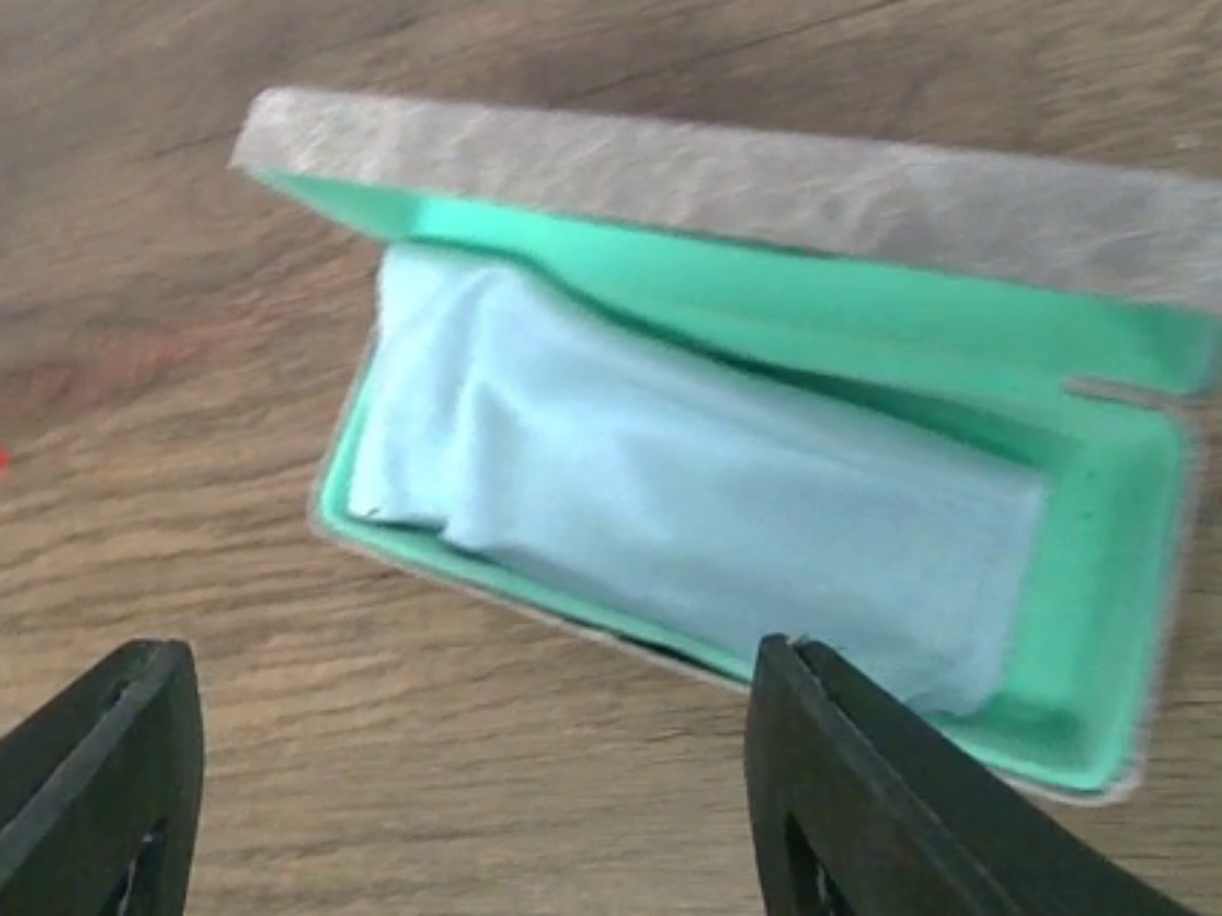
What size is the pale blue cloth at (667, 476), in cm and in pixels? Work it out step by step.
Actual size ≈ 13.6 cm
Edge pixels: (372, 367), (1016, 606)
Size in the image = sqrt((1016 - 372)^2 + (606 - 367)^2) = 687 px
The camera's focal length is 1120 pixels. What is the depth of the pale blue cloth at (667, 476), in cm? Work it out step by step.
Distance from the camera = focal length * actual size / size in the image = 1120 * 13.6 / 687 = 22.2 cm
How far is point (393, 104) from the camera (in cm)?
19.1
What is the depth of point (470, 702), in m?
0.233
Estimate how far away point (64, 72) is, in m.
0.384
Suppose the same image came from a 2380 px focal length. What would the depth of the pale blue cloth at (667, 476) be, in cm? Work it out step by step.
Distance from the camera = focal length * actual size / size in the image = 2380 * 13.6 / 687 = 47.1 cm
